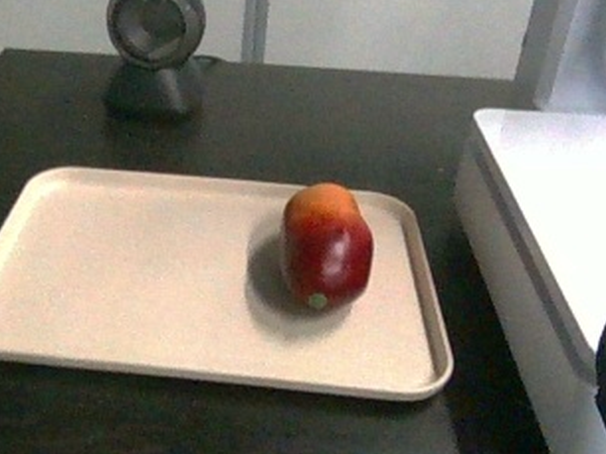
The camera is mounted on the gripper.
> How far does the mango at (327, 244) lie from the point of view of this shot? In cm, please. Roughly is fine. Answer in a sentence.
The z-distance from the camera to the mango at (327, 244) is 49 cm.
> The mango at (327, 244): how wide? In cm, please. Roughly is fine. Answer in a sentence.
Width-wise, the mango at (327, 244) comes in at 6 cm.
